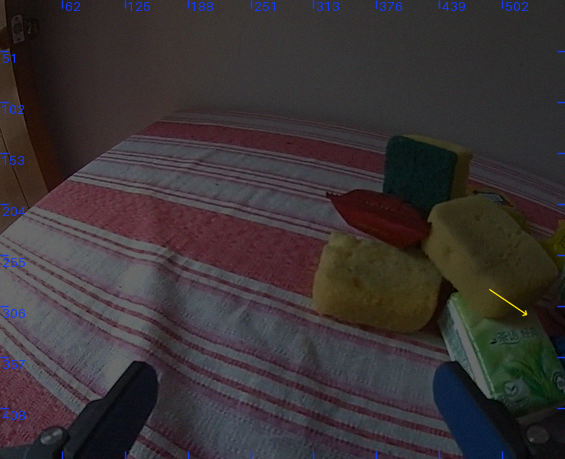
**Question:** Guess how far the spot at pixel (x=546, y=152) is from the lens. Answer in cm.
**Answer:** 33.9

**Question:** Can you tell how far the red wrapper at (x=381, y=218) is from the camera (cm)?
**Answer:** 17.5

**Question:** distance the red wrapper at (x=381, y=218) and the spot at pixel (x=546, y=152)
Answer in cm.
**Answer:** 35.7

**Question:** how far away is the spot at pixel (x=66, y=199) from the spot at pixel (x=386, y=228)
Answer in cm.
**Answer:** 29.0

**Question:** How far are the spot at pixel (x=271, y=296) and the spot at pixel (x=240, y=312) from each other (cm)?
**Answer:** 2.0

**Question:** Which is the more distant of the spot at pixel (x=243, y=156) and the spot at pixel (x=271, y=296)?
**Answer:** spot at pixel (x=243, y=156)

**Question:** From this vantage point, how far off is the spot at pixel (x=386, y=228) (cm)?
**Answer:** 17.5

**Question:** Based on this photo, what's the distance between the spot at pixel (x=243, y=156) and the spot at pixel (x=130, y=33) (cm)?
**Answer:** 35.2

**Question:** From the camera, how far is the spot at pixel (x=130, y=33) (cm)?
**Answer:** 44.6

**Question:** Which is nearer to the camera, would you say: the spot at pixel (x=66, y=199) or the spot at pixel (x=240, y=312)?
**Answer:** spot at pixel (x=240, y=312)

